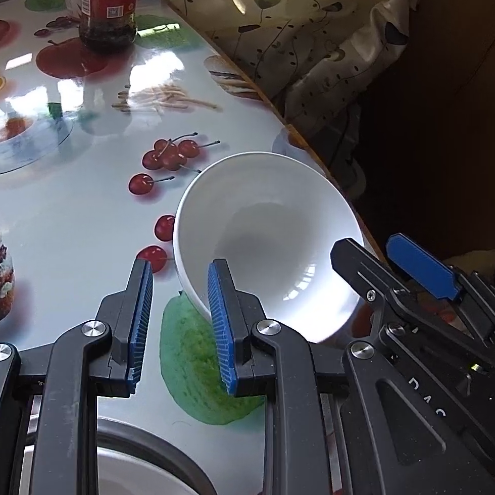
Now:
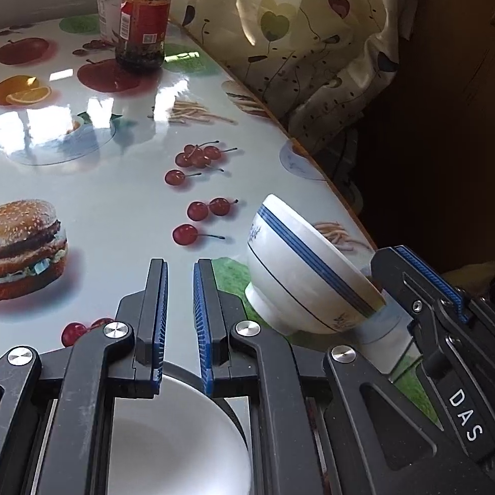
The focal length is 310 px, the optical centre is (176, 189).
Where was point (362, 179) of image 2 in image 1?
[365, 156]
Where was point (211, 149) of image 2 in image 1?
[187, 144]
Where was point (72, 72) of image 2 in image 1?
[31, 57]
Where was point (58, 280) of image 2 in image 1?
[5, 319]
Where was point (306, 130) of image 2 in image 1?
[305, 108]
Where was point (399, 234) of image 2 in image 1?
[403, 215]
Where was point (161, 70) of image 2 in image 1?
[133, 47]
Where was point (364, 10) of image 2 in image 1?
out of view
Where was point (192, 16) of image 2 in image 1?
out of view
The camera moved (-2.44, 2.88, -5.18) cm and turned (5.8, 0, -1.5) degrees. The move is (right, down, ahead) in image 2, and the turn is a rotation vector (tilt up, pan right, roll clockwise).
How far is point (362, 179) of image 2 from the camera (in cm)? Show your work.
Same point in image 1: (365, 156)
Lens distortion: too large to triangulate
Depth ≈ 80.5 cm
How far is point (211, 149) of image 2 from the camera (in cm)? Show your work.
Same point in image 1: (187, 144)
Lens distortion: small
Without the rotation = (187, 144) rotated by (-5.8, 0, 1.5) degrees = (188, 176)
Shift in y = 176 − 149 = 27 px
Pixels from centre = 176 − 189 = -13 px
Depth = (focal length × move down − pixels from centre × move ahead) ÷ shift = (310 × 2.88 − (-13) × (-5.18)) ÷ 27 = (892.8 − 67.34) ÷ 27 = 825.46 ÷ 27 = 30.6 cm
